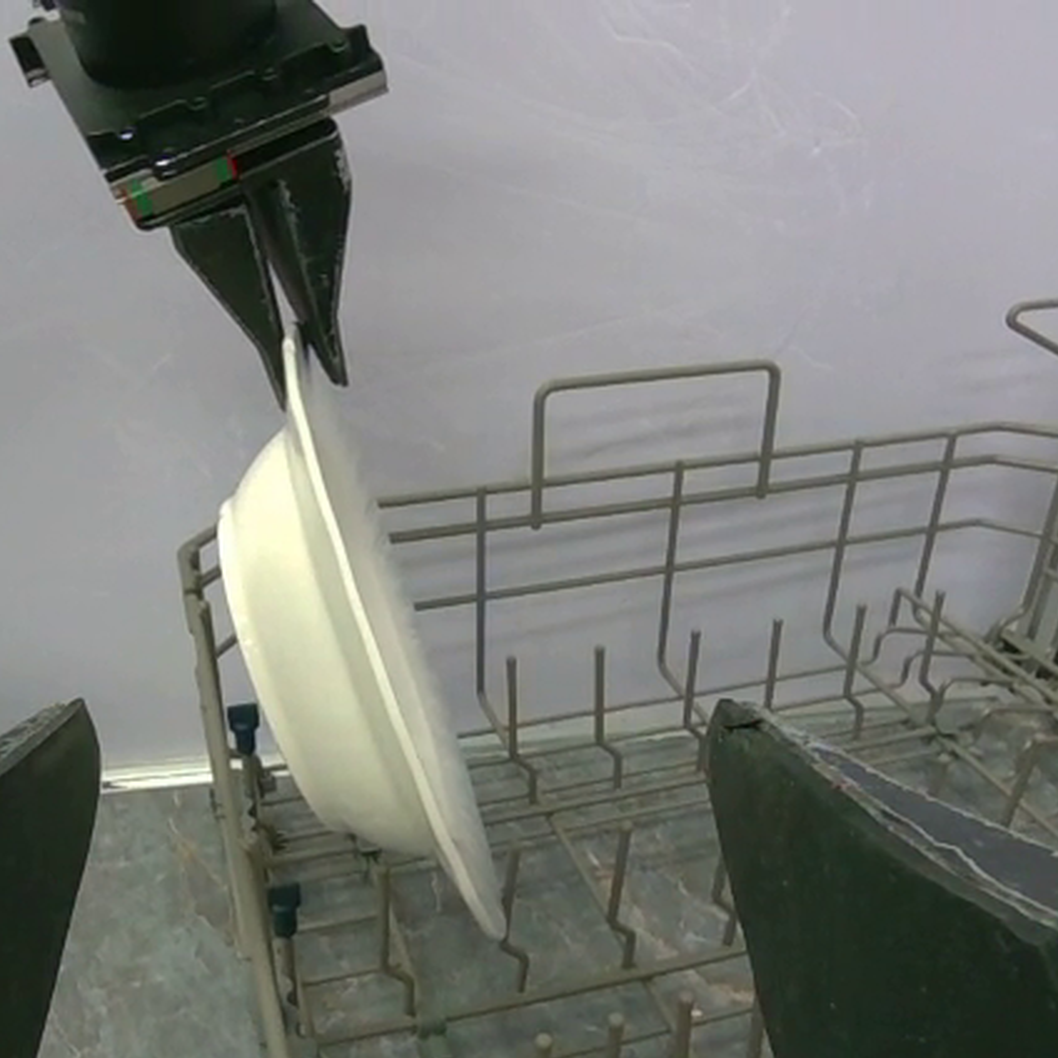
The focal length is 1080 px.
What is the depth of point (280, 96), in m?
0.283
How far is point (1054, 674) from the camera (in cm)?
62.7
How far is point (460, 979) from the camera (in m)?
0.465
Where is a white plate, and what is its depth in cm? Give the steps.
Location: (348, 687)
Endpoints: (254, 686), (412, 631)
Span in pixels = sqrt((412 - 254)^2 + (686 - 631)^2) = 167 px
Actual span ≈ 4.7 cm
Distance from the camera = focal length * actual span / span in pixels = 1080 * 4.7 / 167 = 30.4 cm
